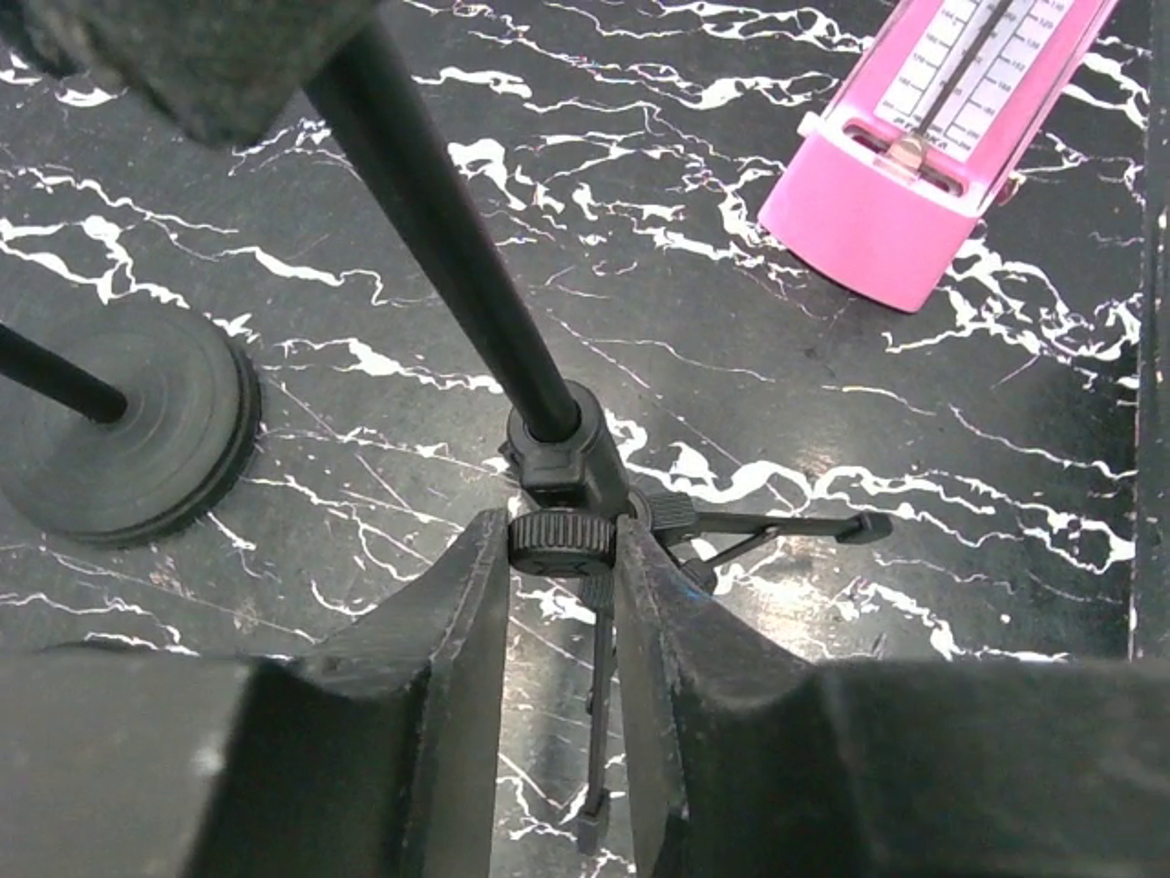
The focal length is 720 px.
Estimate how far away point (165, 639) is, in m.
0.30
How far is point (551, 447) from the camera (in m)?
0.14
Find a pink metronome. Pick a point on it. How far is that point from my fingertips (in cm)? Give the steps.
Where the fingertips would meet: pixel (562, 532), depth ≈ 14.9 cm
Pink metronome: pixel (896, 172), depth ≈ 29.8 cm
Forward = object depth - fingertip depth = 29.8 - 14.9 = 14.9 cm
Right of the fingertips ≈ 13.8 cm
Down from the fingertips ≈ -13.2 cm
Distance = √(forward² + right² + down²) = √(14.9² + 13.8² + (-13.2)²) = 24.2 cm
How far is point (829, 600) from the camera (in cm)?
30.7
